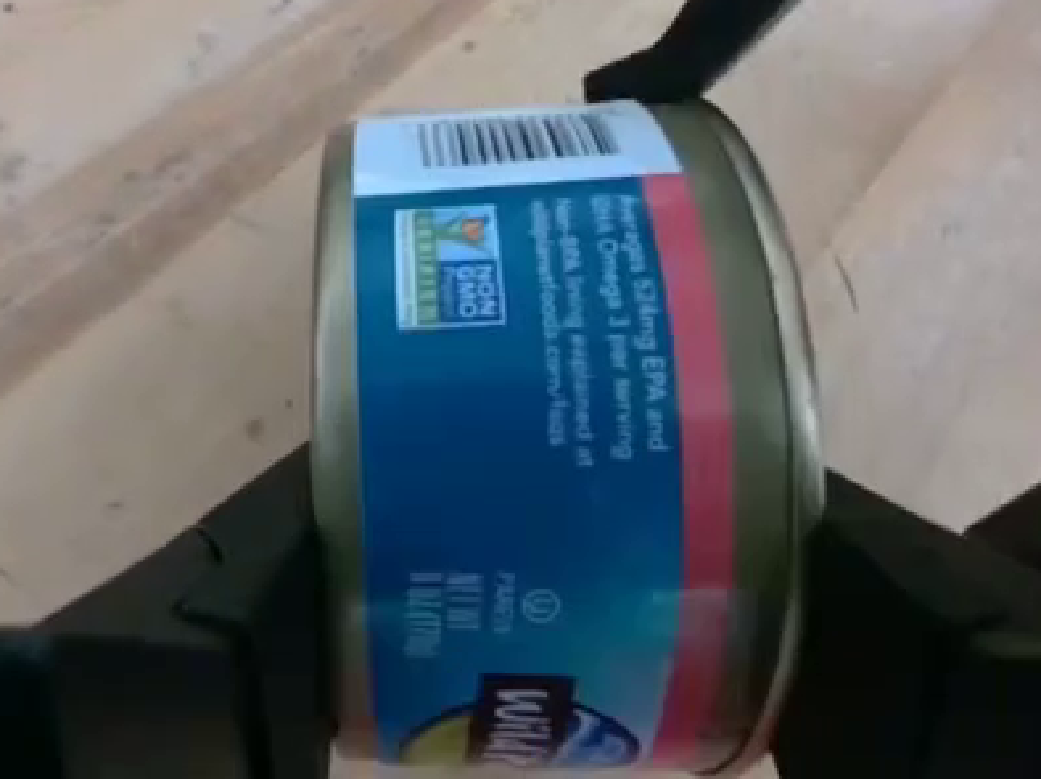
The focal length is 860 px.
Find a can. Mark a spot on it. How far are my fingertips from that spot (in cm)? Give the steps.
Where the fingertips would meet: at (530, 454), depth ≈ 10.9 cm
Can: at (566, 471), depth ≈ 7.6 cm
Ahead = object depth - fingertip depth = 7.6 - 10.9 = -3.3 cm
Right of the fingertips ≈ 0.0 cm
Down from the fingertips ≈ -0.4 cm
Distance = √(ahead² + right² + down²) = √((-3.3)² + 0.0² + (-0.4)²) = 3.3 cm
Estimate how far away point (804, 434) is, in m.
0.078
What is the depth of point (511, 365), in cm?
7.8
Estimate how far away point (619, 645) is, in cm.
7.8
